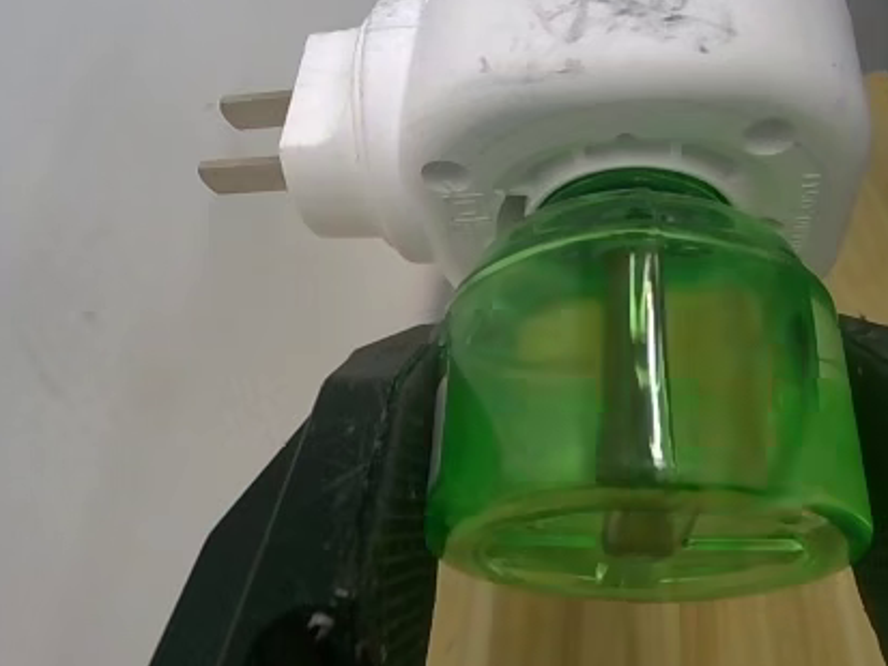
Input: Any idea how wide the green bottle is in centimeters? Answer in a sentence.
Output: The green bottle is approximately 4cm in width.
